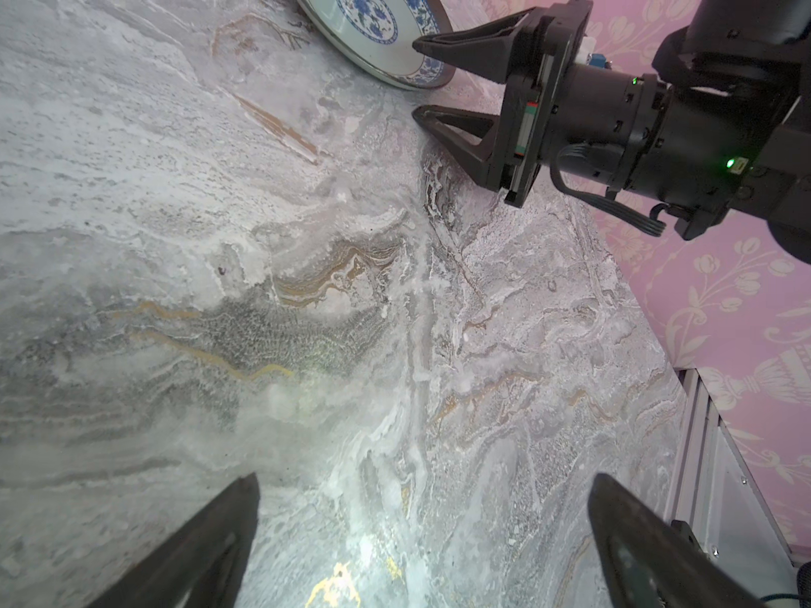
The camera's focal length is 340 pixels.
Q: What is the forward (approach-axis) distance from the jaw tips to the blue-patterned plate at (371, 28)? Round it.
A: about 26cm
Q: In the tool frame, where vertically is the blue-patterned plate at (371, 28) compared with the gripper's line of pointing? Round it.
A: up: 14cm
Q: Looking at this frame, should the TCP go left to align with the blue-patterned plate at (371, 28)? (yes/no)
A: yes
